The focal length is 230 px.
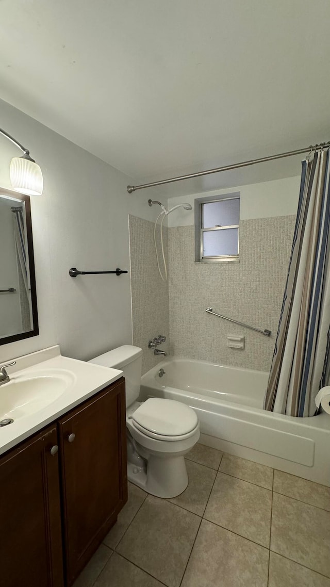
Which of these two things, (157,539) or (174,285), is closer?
(157,539)

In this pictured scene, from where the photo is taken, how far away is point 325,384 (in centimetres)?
160

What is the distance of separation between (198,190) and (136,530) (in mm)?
2639

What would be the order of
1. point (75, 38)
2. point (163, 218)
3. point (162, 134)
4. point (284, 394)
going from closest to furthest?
point (75, 38)
point (162, 134)
point (284, 394)
point (163, 218)

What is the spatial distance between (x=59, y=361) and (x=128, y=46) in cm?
143

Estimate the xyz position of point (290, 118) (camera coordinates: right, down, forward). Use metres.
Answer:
(0.70, -0.98, 1.27)

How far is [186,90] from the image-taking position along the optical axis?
3.49 feet

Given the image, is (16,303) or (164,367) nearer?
(16,303)

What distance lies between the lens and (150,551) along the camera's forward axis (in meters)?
1.13

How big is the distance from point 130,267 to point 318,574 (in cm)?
205

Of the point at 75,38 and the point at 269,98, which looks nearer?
the point at 75,38

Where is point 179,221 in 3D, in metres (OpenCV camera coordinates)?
(0.16, -0.81, 2.56)

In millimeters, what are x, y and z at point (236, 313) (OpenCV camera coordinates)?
(746, 211, 2361)

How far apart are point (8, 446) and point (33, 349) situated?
2.13ft

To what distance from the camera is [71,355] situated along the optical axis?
1.47m

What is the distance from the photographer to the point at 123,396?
1.16 m

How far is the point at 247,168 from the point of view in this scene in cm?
184

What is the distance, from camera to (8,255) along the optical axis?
3.70 feet

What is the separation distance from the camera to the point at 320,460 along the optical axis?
4.85 ft

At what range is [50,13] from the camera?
2.40ft

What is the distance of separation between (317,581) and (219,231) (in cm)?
247

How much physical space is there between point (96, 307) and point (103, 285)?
0.17m

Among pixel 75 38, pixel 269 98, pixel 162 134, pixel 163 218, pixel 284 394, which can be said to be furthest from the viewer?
pixel 163 218
